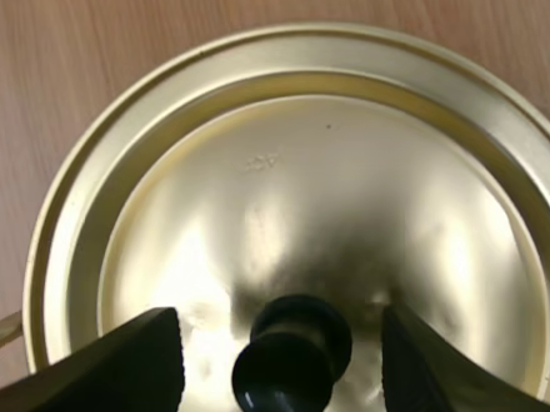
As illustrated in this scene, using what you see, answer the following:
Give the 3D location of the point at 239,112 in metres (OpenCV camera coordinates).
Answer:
(-0.010, -0.028, 0.147)

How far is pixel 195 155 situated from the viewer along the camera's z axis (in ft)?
0.49

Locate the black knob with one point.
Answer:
(290, 360)

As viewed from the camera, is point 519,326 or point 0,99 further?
point 0,99

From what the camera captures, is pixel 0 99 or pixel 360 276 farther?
pixel 0 99

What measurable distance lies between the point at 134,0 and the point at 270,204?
0.13m

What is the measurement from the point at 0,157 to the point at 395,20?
7.56 inches

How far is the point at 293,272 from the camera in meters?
0.14

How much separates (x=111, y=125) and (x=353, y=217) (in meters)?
0.08

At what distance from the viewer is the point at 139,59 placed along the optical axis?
22.1cm

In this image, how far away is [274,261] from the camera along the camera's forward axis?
0.15 m

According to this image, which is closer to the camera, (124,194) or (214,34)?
(124,194)

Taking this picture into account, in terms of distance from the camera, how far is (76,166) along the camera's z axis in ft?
0.50

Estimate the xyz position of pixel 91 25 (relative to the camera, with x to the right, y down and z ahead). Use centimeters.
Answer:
(-8.1, -8.0, 22.5)

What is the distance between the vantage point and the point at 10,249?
24.8 cm

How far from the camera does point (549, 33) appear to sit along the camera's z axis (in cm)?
17.7

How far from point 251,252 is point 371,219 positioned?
0.122ft

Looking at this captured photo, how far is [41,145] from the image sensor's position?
0.24 metres
